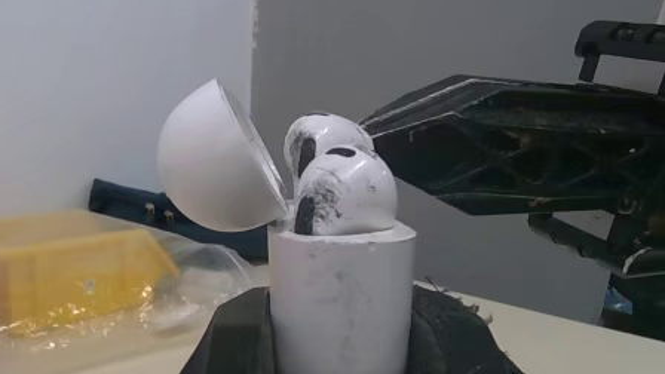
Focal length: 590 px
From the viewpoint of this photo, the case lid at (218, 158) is 8 centimeters away.
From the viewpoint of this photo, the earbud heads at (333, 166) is 8 centimeters away.
